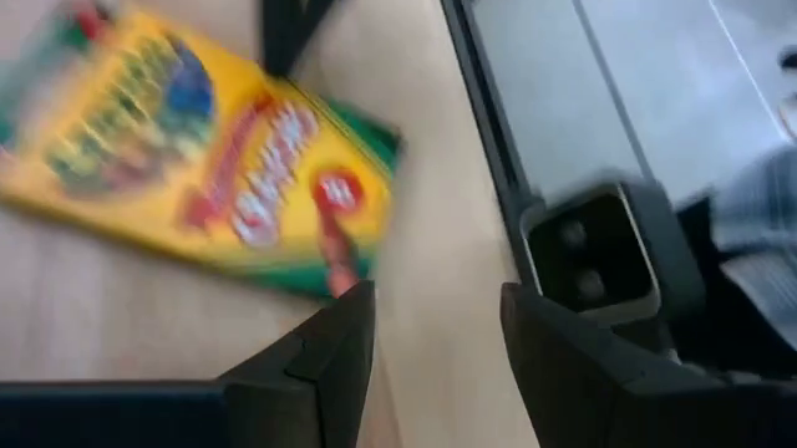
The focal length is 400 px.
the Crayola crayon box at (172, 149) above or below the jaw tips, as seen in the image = above
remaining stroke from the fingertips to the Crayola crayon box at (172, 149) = 0.7 inches
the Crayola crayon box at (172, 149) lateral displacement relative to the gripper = left 3.0 inches
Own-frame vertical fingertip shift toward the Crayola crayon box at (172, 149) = up
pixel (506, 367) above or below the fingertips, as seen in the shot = below
